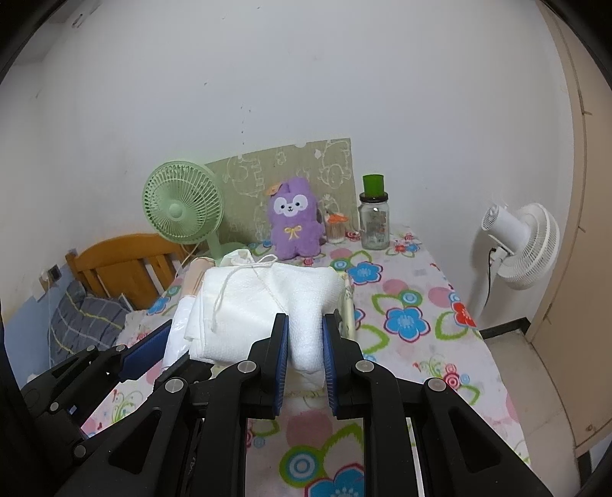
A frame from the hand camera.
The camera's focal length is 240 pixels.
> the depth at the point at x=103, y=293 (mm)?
930 mm.
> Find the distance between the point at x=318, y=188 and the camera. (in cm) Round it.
66 cm.
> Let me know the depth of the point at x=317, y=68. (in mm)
480 mm.
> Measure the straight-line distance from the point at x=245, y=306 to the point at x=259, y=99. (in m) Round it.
0.64 m.
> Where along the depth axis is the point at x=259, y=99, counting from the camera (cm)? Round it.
53 cm.
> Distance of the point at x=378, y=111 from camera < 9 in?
No.
